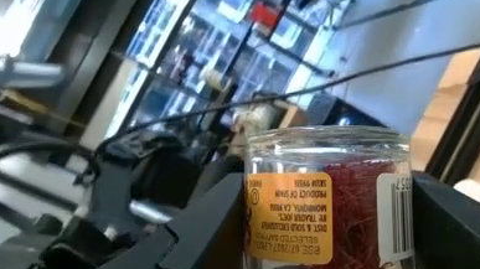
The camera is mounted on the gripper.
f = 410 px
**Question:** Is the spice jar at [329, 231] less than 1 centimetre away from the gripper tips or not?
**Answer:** No.

